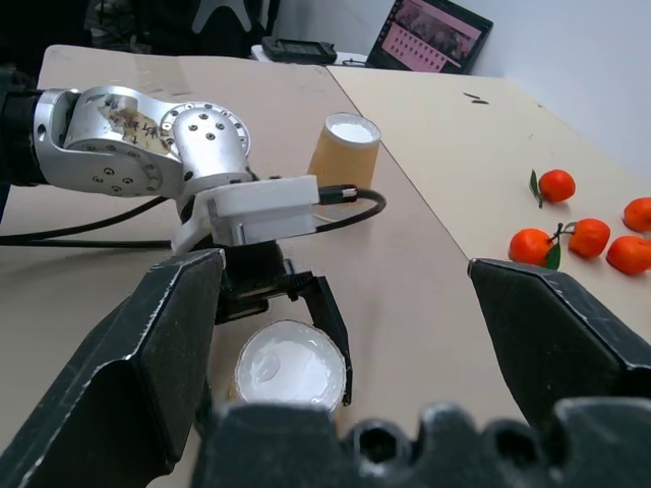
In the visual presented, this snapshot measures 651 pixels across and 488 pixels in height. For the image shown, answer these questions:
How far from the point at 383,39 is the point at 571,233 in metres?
0.860

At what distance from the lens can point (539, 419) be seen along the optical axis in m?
0.073

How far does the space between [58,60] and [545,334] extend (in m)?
0.621

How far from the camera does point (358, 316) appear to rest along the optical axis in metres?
0.322

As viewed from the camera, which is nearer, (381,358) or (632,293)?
(381,358)

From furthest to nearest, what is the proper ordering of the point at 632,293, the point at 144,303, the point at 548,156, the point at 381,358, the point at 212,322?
the point at 548,156 > the point at 632,293 > the point at 381,358 > the point at 212,322 > the point at 144,303

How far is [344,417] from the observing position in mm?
260

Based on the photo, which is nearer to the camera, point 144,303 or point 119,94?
point 144,303

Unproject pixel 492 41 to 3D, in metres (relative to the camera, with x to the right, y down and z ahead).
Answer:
(0.376, -0.444, 0.875)

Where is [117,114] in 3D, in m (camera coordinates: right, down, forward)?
(-0.122, -0.077, 0.237)

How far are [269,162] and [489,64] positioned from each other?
27.27 inches

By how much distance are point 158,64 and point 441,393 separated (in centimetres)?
54.3

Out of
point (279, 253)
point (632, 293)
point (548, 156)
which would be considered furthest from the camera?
point (548, 156)

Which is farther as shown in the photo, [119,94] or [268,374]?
[119,94]

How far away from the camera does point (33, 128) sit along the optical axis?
0.756ft

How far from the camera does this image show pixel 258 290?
0.227 m

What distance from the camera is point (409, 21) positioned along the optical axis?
103.4 centimetres

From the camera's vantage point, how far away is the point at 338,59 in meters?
1.162

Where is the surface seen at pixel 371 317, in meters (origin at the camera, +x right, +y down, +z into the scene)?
(0.040, 0.060, 0.324)

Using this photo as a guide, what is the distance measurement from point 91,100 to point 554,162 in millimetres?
615

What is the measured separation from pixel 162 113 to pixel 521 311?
0.244 m

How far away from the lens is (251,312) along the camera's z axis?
0.254 meters

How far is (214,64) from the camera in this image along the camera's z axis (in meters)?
0.591
